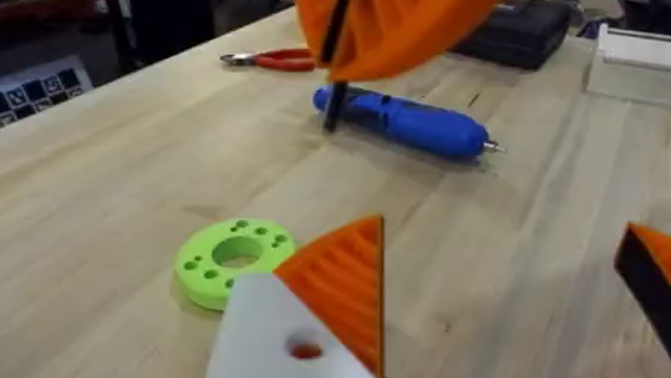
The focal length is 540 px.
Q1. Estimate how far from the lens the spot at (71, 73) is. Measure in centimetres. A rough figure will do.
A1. 167 centimetres

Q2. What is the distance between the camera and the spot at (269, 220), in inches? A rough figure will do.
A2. 17 inches

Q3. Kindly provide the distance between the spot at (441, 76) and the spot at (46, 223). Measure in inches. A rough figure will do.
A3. 20 inches

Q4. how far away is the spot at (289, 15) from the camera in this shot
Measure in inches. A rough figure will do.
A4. 38 inches

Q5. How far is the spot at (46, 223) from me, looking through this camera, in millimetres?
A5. 472 millimetres

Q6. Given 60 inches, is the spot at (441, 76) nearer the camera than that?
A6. yes

